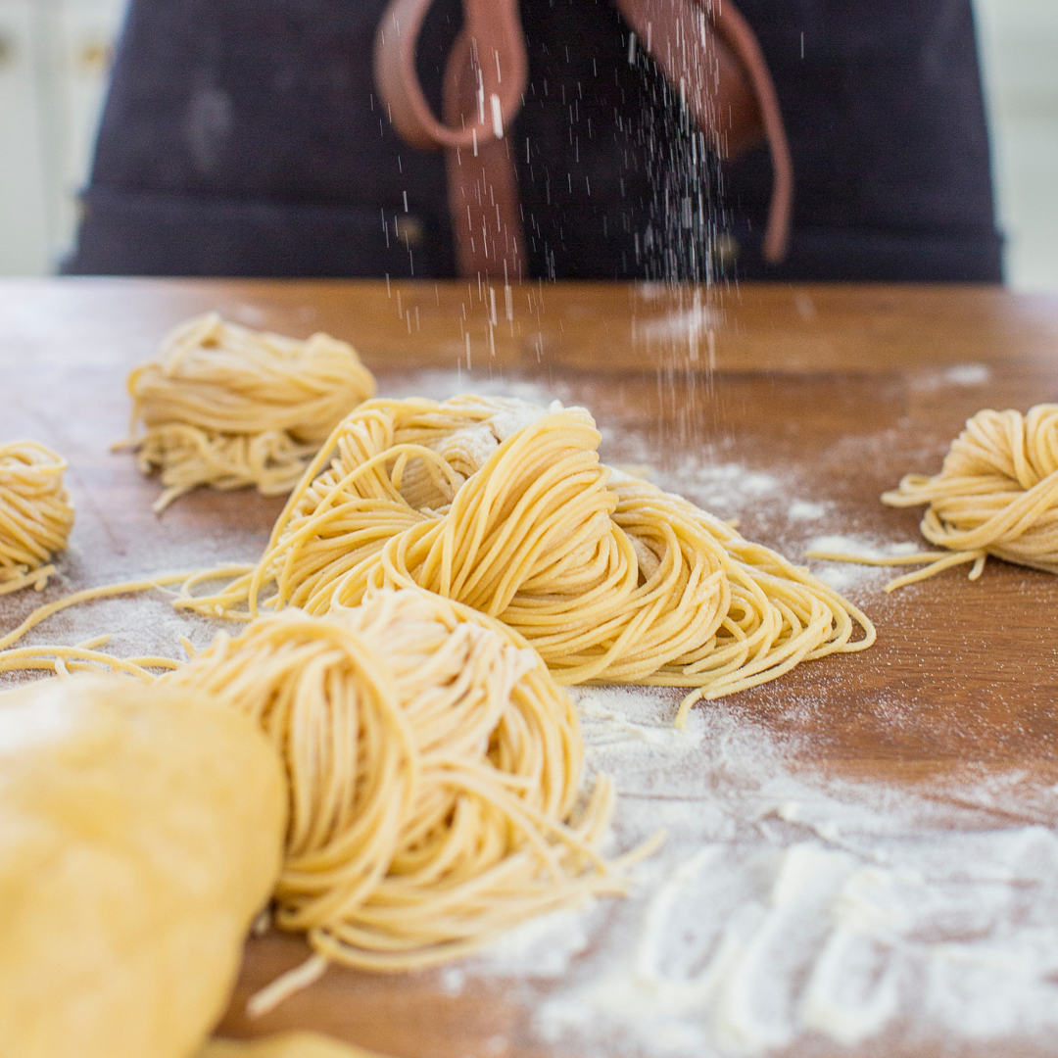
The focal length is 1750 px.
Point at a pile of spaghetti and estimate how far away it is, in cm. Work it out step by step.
Location: (538, 551)
Edge pixels: (294, 492), (871, 635)
Span in pixels = √((871 − 294)² + (635 − 492)²) = 594 px
Real span ≈ 19.6 cm
Distance from the camera = focal length × real span / span in pixels = 1750 × 19.6 / 594 = 57.7 cm
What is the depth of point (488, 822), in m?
0.483
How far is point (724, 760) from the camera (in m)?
0.532
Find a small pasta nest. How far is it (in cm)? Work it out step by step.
Location: (239, 406)
Edge pixels: (120, 444), (370, 375)
Span in pixels = √((370 − 120)² + (444 − 375)²) = 259 px
Real span ≈ 11.2 cm
Distance from the camera = focal length × real span / span in pixels = 1750 × 11.2 / 259 = 75.7 cm
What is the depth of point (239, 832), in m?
0.450
